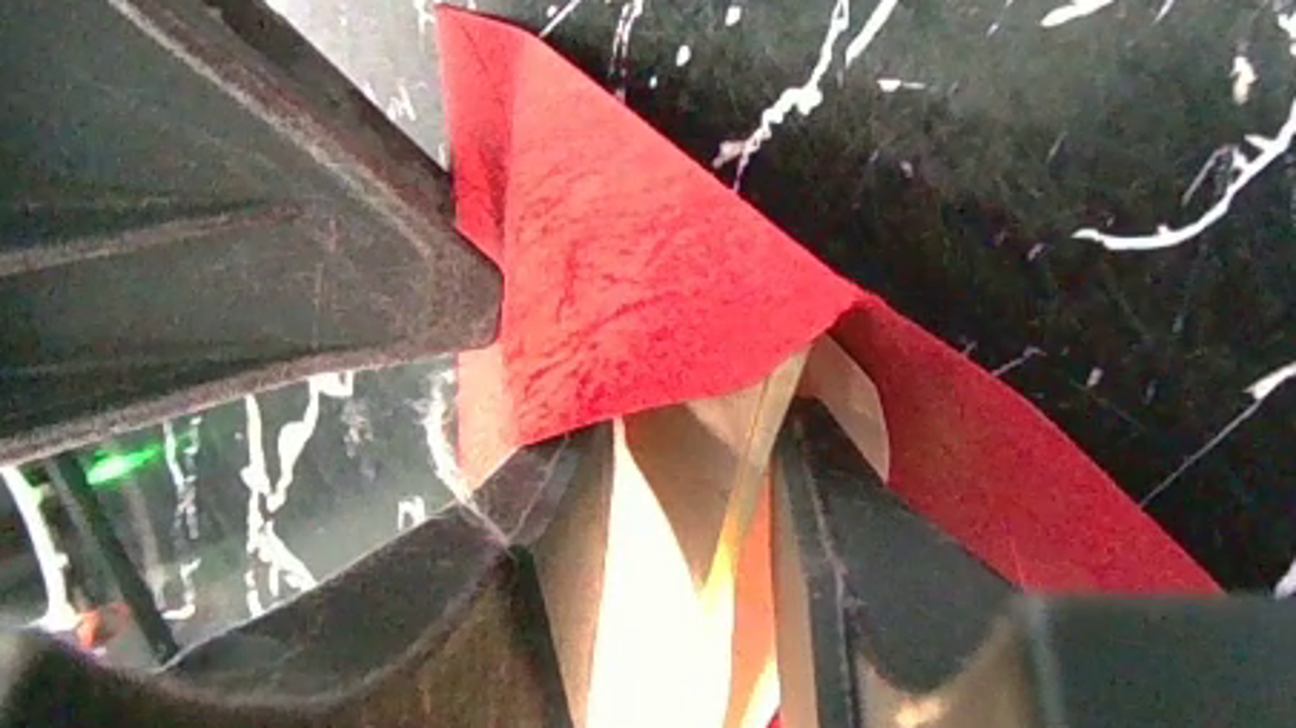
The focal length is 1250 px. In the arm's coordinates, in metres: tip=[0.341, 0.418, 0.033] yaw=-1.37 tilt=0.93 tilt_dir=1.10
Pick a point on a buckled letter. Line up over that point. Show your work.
Buckled letter: at (695, 649)
Spot straight below the gripper: (685, 420)
Error right in the picture ≈ 0.013 m
Error up in the picture ≈ -0.019 m
Picture right, in the arm's axes = (cos(yaw), sin(yaw)) = (cos(-1.37), sin(-1.37)) = (0.199, -0.980)
Picture up, in the arm's axes = (-sin(yaw), cos(yaw)) = (0.980, 0.199)
Move = error right · picture right + error up · picture up = 0.013 · (0.199, -0.980) + (-0.019) · (0.980, 0.199) = (-0.016, -0.017) m
New position = tip + move = (0.341, 0.418) + (-0.016, -0.017) = (0.325, 0.401) m
Distance to move = √((-0.016)² + (-0.017)²) = 0.023 m
Lined up before the move (within 0.02 m)? 0.023 ≥ 0.02, so no
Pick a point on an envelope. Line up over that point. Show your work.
Envelope: at (637, 262)
Spot straight below the gripper: (685, 420)
Error right in the picture ≈ -0.001 m
Error up in the picture ≈ 0.022 m
Picture right, in the arm's axes = (cos(yaw), sin(yaw)) = (cos(-1.37), sin(-1.37)) = (0.199, -0.980)
Picture up, in the arm's axes = (-sin(yaw), cos(yaw)) = (0.980, 0.199)
Move = error right · picture right + error up · picture up = -0.001 · (0.199, -0.980) + 0.022 · (0.980, 0.199) = (0.021, 0.005) m
New position = tip + move = (0.341, 0.418) + (0.021, 0.005) = (0.362, 0.423) m
Distance to move = √(0.021² + 0.005²) = 0.022 m
Lined up before the move (within 0.02 m)? 0.022 ≥ 0.02, so no
